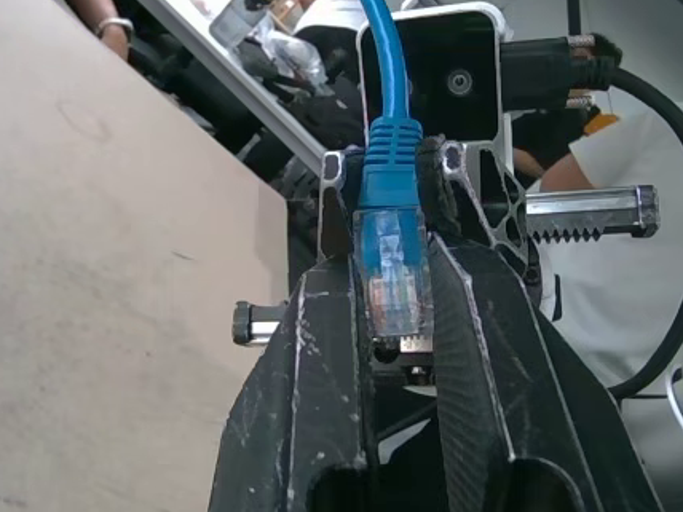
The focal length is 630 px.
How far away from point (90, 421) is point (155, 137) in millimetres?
379

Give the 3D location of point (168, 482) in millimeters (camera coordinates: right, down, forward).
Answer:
(-79, 104, 289)

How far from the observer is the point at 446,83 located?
17.2 centimetres

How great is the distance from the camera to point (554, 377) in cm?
6.6

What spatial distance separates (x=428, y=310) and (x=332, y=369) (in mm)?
32

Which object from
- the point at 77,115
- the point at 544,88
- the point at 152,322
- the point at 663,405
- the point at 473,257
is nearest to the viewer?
the point at 473,257

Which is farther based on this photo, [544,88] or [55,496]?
[55,496]

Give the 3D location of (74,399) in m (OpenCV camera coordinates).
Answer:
(-0.121, 0.065, 0.284)

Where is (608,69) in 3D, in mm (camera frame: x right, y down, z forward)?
(80, -56, 187)

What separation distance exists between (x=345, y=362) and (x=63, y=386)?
25.6 cm

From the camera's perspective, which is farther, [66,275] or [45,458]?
[66,275]

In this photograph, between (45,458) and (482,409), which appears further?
(45,458)

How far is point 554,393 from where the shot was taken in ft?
0.21

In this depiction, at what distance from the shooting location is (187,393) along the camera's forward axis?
0.35m

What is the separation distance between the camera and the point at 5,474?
0.23 metres

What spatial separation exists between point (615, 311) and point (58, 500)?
788mm

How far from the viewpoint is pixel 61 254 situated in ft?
1.17

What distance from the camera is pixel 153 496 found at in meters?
0.28

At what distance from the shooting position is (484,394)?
0.07 m

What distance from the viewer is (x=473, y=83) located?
0.17 m

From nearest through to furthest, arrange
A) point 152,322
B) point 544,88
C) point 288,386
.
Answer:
point 288,386 → point 544,88 → point 152,322

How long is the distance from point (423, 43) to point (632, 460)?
0.452 feet
